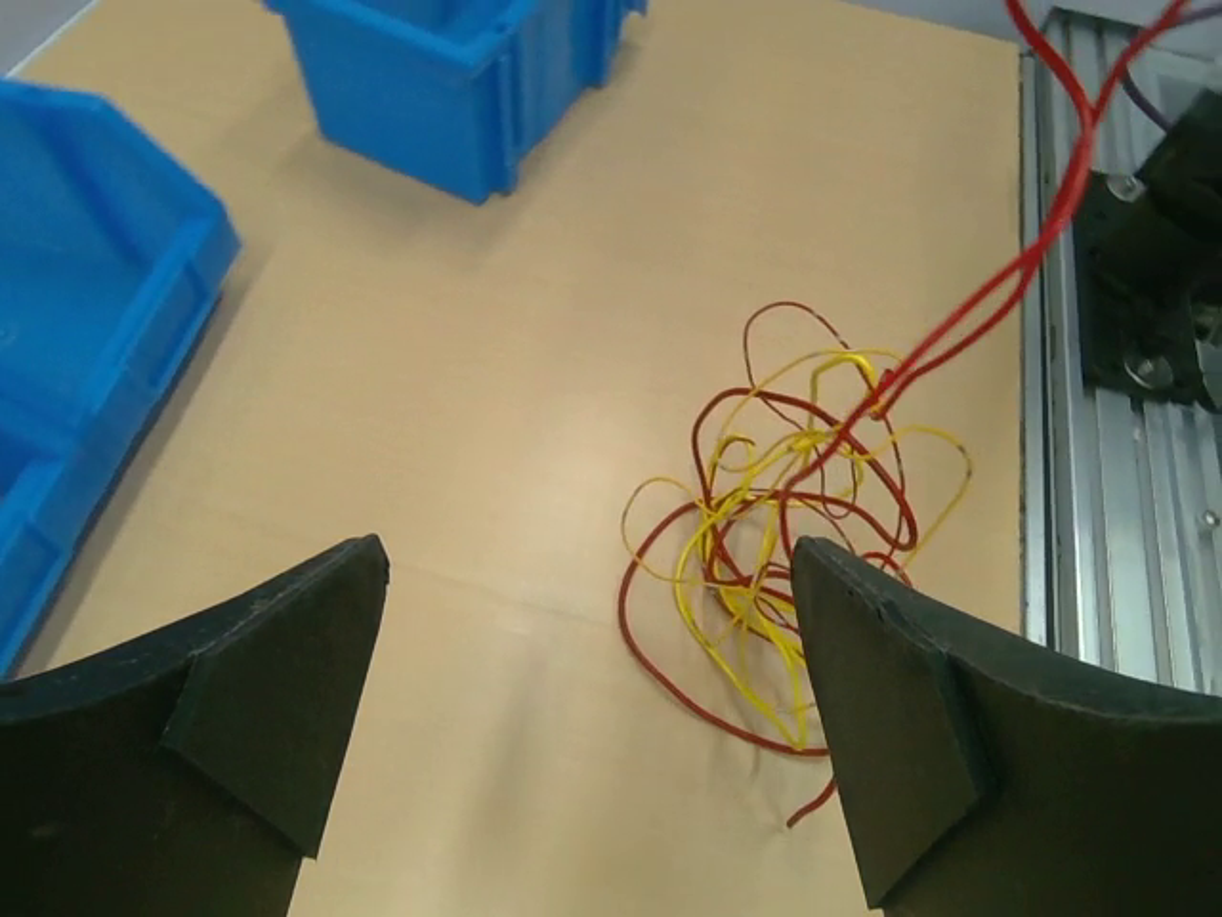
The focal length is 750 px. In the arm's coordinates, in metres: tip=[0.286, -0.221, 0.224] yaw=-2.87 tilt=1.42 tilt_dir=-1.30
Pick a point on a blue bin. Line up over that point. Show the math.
Blue bin: pixel (443, 90)
Where the gripper would land: (574, 749)
Error right in the picture ≈ -0.085 m
Error up in the picture ≈ 0.336 m
Picture right, in the arm's axes = (cos(yaw), sin(yaw)) = (cos(-2.87), sin(-2.87)) = (-0.963, -0.268)
Picture up, in the arm's axes = (-sin(yaw), cos(yaw)) = (0.268, -0.963)
Move = error right × picture right + error up × picture up = -0.085 × (-0.963, -0.268) + 0.336 × (0.268, -0.963) = (0.172, -0.301) m
Target = tip + move = (0.286, -0.221) + (0.172, -0.301) = (0.458, -0.522) m
Length of the move = √(0.172² + (-0.301)²) = 0.347 m
Already lined up (within 0.02 m)? 0.347 ≥ 0.02, so no
